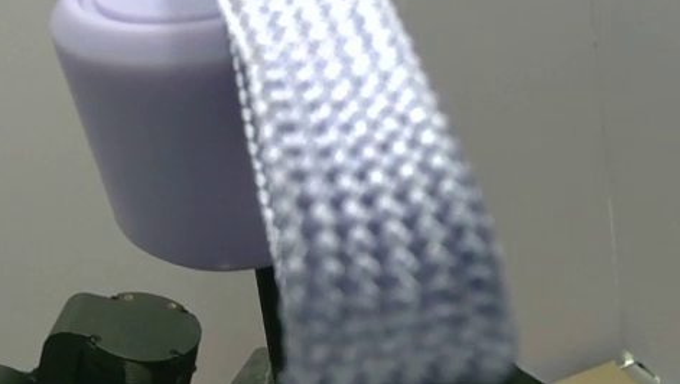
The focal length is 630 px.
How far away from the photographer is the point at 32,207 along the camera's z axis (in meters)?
0.590

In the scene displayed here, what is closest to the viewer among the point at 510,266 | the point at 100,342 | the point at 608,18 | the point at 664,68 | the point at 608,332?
the point at 100,342

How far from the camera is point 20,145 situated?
568mm

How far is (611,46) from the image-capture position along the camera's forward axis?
634mm

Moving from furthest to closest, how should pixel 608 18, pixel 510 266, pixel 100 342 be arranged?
1. pixel 510 266
2. pixel 608 18
3. pixel 100 342

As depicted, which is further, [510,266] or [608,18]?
[510,266]

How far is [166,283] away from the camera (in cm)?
64.4

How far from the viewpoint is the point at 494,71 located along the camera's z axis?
0.644m

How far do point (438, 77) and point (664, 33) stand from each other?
0.203 meters

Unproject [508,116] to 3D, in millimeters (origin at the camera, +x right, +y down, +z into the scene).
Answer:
(176, -80, 665)

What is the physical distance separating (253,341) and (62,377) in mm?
414

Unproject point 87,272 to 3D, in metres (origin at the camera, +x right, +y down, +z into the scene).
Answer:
(-0.257, 0.081, 0.623)

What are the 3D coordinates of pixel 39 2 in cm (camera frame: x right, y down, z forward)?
(-26.3, -16.6, 53.0)

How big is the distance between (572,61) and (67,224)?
0.538m

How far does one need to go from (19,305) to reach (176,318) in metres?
0.399

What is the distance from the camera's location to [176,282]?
646 millimetres

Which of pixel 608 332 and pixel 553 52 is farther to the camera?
pixel 608 332

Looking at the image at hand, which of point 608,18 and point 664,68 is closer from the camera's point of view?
point 664,68

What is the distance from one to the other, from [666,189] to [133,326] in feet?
1.757

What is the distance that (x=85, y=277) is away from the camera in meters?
0.626

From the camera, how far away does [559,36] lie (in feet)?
2.111

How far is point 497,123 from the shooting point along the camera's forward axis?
66.5 cm

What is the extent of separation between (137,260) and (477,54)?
402mm
